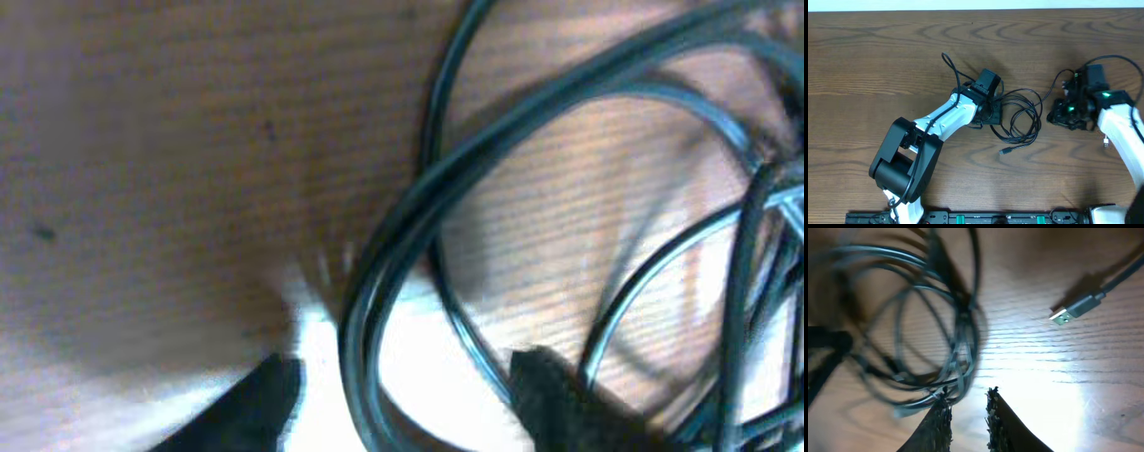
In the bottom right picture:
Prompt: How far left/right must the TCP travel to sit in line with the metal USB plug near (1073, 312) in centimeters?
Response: right 7.9cm

